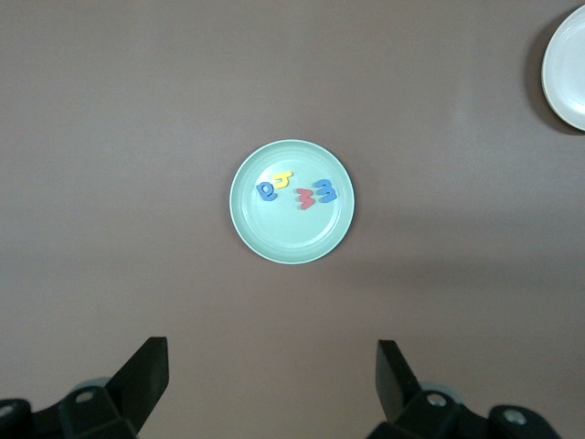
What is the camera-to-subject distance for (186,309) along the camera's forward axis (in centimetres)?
61.6

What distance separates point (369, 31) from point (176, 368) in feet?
2.149

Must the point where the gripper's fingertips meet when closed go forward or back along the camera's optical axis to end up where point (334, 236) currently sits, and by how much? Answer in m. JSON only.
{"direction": "forward", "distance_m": 0.414}

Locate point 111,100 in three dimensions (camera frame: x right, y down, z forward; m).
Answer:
(-0.303, -0.202, 0.577)

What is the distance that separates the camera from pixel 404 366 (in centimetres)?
12.6

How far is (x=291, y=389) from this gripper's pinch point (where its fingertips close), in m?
0.520

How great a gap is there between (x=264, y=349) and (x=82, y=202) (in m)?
0.402

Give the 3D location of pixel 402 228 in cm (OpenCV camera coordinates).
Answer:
(18.0, 0.8, 59.3)

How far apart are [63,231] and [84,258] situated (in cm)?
5.7

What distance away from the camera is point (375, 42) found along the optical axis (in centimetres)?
56.0

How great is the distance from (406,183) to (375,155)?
0.069 m

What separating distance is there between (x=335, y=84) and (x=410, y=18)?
15.6 centimetres

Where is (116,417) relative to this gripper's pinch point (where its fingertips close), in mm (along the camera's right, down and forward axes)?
(-36, -12, -74)

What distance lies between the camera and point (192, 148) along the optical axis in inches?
22.99

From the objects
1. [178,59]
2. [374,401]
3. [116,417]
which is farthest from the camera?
[374,401]

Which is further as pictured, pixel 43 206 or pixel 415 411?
pixel 43 206

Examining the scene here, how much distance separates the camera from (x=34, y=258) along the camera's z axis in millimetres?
610

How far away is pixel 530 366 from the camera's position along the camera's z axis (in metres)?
0.619

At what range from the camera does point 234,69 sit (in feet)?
1.865

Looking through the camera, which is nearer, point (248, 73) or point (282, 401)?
point (248, 73)

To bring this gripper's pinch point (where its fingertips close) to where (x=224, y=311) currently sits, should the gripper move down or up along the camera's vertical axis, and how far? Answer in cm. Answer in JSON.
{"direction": "down", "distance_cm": 9.1}

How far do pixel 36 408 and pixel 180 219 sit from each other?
1.456ft

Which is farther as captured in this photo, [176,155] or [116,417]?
[176,155]

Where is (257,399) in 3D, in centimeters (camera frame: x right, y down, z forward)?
(-6.8, 31.5, 63.2)

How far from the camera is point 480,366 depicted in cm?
62.0

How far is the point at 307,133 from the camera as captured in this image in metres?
0.578

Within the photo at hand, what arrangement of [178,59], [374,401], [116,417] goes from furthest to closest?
[374,401]
[178,59]
[116,417]
